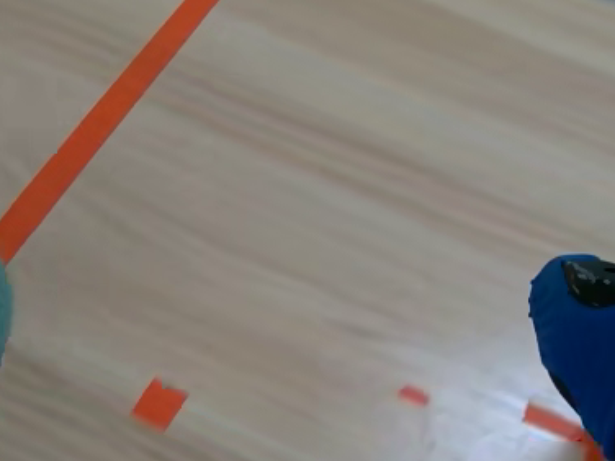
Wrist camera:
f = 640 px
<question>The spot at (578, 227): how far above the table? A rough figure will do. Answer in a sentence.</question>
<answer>The spot at (578, 227) is 0 mm above the table.</answer>
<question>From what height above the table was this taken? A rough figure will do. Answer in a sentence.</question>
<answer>The lens's height over the table is 303 mm.</answer>
